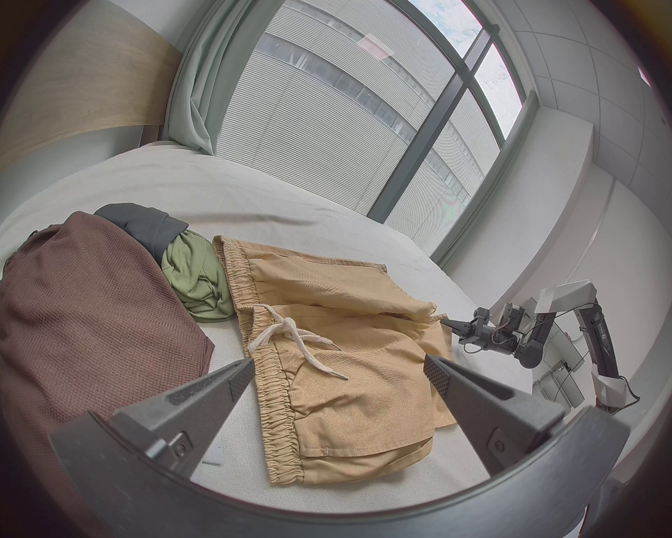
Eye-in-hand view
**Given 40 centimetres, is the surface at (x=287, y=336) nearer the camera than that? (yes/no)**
Yes

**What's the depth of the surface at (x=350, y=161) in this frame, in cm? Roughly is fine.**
Around 112 centimetres

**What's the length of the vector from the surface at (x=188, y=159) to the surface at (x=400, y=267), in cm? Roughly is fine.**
Around 97 centimetres

